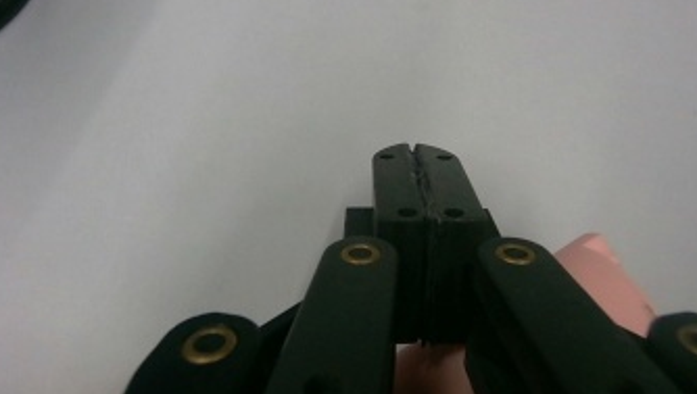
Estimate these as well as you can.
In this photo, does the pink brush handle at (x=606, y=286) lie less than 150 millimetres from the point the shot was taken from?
Yes

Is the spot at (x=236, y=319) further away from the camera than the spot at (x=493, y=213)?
No

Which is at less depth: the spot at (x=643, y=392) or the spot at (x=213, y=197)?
The spot at (x=643, y=392)

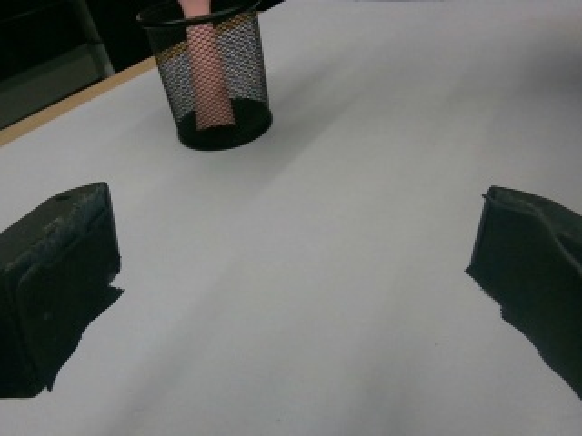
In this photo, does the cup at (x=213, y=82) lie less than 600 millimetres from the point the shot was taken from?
Yes

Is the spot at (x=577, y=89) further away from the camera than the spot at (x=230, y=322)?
Yes

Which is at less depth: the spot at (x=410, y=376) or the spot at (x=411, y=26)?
The spot at (x=410, y=376)

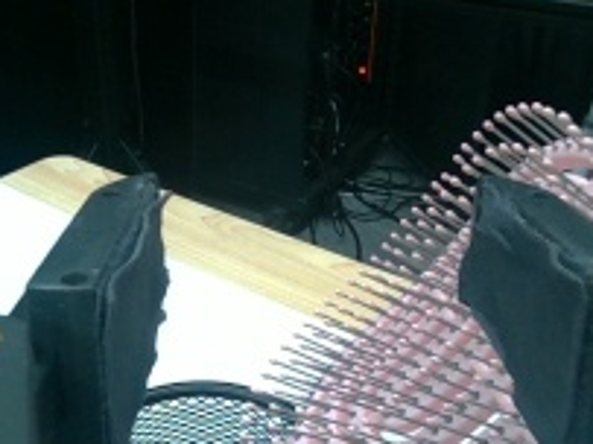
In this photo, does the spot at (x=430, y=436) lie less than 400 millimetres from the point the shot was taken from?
Yes

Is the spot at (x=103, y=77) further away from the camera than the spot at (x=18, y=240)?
Yes

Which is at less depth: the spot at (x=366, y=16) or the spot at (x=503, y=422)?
The spot at (x=503, y=422)

